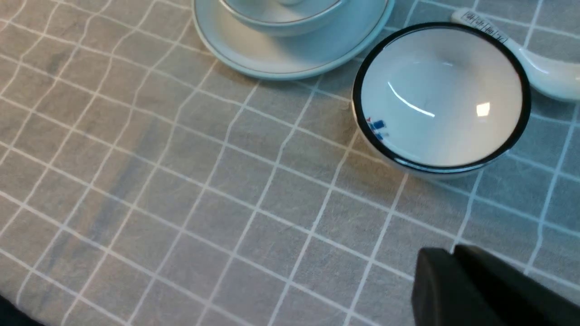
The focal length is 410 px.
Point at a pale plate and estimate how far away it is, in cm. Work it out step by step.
Position in the image: (266, 57)
Opposite edges: (201, 40), (373, 40)
Size in pixels = 373 - 201 = 172 px
Real size: about 15.0 cm
Distance = focal length * real size / size in pixels = 410 * 15.0 / 172 = 35.8 cm
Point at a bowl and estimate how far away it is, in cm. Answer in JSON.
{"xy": [442, 102], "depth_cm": 30.4}
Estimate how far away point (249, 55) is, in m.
0.36
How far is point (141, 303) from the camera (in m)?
0.32
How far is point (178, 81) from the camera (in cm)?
37.7
